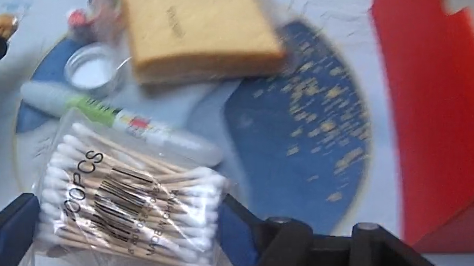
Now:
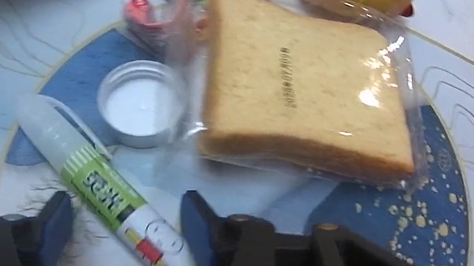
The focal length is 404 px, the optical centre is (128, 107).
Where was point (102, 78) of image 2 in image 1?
[64, 65]
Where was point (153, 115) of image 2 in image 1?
[104, 77]
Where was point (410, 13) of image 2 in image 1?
out of view
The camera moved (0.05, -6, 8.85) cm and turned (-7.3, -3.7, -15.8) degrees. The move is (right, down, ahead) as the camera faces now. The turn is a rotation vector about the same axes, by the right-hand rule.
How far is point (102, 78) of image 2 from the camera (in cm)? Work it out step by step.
Same point in image 1: (64, 65)
Lens distortion: small
With the camera's turn undone = (64, 65) rotated by (7.3, 3.7, 15.8) degrees = (110, 0)
Shift in y = 0 - 78 = -78 px
Pixels from centre = 0 - 107 = -107 px
Depth = (focal length × move down - pixels from centre × move ahead) / shift = (404 × (-6) - (-107) × 8.85) / (-78) = (-2424 - (-946.95)) / (-78) = -1477.05 / (-78) = 18.9 cm
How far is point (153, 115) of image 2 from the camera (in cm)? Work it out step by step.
Same point in image 1: (104, 77)
Lens distortion: small
With the camera's turn undone = (104, 77) rotated by (7.3, 3.7, 15.8) degrees = (146, 23)
Shift in y = 23 - 115 = -92 px
Pixels from centre = 23 - 107 = -84 px
Depth = (focal length × move down - pixels from centre × move ahead) / shift = (404 × (-6) - (-84) × 8.85) / (-92) = (-2424 - (-743.4)) / (-92) = -1680.6 / (-92) = 18.3 cm
